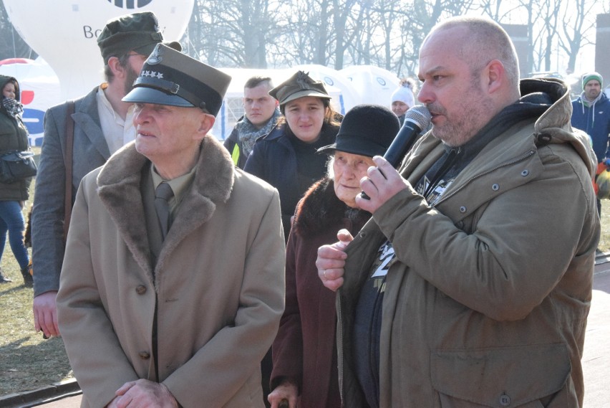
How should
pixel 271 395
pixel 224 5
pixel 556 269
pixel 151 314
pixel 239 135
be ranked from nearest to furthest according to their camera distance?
pixel 556 269 < pixel 151 314 < pixel 271 395 < pixel 239 135 < pixel 224 5

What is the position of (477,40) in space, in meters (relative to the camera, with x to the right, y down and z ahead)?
(0.54, -0.52, 2.38)

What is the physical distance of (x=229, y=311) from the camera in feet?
8.79

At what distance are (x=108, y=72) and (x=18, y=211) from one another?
16.8 ft

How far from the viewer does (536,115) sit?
239 centimetres

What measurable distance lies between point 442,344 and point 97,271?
4.08 ft

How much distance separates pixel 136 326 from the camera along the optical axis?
259cm

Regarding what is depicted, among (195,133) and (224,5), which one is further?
(224,5)

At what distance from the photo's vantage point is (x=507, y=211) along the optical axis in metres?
2.13

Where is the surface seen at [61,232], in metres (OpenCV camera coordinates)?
(-1.14, 0.13, 3.55)

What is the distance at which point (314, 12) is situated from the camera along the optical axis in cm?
4666

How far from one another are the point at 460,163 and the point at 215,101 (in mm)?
956

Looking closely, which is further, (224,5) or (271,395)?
(224,5)

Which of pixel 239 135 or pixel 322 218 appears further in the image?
pixel 239 135

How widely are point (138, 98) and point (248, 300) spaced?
812mm

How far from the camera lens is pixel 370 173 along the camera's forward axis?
7.72ft

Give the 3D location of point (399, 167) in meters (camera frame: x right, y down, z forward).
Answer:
(0.38, -0.15, 3.00)

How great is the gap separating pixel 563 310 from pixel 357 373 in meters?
0.74

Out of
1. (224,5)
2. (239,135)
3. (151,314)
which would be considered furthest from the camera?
(224,5)

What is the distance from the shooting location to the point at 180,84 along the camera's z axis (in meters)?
2.74

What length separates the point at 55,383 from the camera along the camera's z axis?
17.4 ft

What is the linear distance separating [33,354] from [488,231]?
15.6ft

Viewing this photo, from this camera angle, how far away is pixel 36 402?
5.12 metres
